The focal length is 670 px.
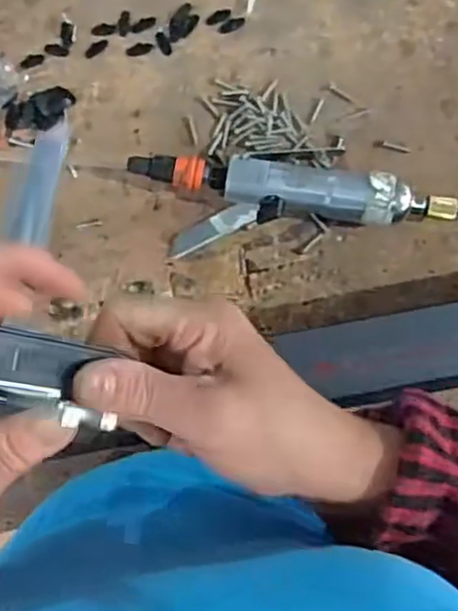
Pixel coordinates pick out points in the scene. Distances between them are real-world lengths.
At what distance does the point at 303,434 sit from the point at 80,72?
1.423ft

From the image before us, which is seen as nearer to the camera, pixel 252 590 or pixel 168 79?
pixel 252 590

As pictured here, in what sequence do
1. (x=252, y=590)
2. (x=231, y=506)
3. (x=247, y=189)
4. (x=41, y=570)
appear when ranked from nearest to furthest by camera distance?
(x=252, y=590) → (x=41, y=570) → (x=231, y=506) → (x=247, y=189)

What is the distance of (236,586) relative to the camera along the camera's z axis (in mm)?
275

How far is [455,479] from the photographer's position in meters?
0.29

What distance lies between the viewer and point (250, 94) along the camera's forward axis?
57.2 cm

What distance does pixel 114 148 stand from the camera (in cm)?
57.7

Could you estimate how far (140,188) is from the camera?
0.58 metres

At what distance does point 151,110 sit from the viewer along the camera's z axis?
0.58 metres

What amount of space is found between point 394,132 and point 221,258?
180 millimetres

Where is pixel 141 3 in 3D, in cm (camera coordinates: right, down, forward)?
(-7.8, -26.5, 57.6)

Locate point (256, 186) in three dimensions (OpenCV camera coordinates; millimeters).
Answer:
(20, -95, 538)

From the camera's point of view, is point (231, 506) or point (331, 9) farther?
point (331, 9)

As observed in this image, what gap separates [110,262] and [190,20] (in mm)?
221

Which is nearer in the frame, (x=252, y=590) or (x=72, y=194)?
(x=252, y=590)

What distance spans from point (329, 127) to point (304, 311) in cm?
15.8

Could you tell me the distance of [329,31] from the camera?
1.900ft

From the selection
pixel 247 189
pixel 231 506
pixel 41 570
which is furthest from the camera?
pixel 247 189

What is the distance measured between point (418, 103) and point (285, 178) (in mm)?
139

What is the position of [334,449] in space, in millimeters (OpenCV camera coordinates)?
(41, 58, 276)

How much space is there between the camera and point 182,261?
22.59 inches

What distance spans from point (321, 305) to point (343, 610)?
1.113ft

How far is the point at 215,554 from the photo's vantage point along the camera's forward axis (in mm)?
305
